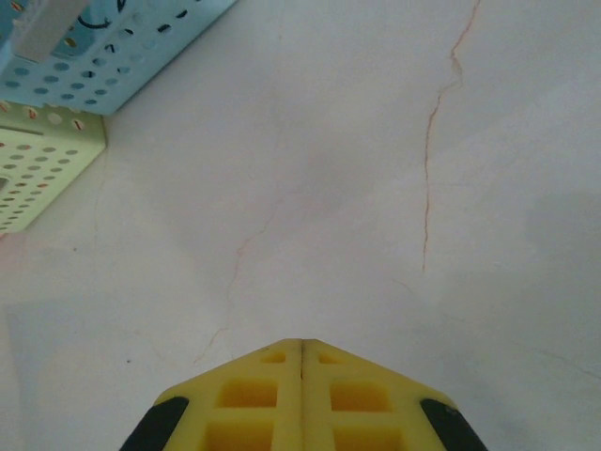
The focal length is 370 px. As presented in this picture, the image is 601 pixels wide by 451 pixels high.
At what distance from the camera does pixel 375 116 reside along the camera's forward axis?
16.1cm

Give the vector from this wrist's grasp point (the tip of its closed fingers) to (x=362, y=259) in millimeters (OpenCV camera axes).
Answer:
(27, -18, 70)

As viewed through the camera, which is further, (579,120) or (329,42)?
(329,42)

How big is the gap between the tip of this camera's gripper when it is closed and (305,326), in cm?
8.9

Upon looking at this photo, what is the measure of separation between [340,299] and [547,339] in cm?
8.0

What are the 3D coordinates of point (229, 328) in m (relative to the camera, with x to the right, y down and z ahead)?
(-0.040, 0.059, 0.212)

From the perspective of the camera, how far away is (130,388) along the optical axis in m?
0.271

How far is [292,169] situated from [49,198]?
0.890 ft

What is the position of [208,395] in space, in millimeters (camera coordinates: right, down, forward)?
(-16, 30, 65)

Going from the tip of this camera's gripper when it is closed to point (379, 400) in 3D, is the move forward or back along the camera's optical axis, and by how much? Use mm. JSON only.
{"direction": "back", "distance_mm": 24}

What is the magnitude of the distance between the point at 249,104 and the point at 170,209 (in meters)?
0.090

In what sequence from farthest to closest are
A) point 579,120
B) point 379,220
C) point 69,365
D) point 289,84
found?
1. point 69,365
2. point 289,84
3. point 379,220
4. point 579,120

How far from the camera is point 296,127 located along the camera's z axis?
0.186 metres

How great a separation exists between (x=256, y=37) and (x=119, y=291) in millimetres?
208

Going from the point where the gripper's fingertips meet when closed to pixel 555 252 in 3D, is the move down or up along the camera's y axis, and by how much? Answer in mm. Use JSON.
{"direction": "up", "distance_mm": 25}

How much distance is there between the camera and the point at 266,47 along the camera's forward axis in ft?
0.649

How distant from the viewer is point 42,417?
36.2cm

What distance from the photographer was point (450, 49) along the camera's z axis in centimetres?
14.3

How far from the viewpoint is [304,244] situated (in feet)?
0.599

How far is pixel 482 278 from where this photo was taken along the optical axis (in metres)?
0.136

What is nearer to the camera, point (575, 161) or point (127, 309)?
point (575, 161)

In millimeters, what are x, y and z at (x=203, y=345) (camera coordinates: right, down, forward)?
(-58, 73, 225)

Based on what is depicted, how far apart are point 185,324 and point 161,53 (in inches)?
6.77

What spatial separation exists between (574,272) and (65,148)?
1.028 ft

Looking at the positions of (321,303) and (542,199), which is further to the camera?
(321,303)

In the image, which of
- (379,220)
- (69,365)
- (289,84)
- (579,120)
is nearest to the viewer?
(579,120)

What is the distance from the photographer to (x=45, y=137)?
253 mm
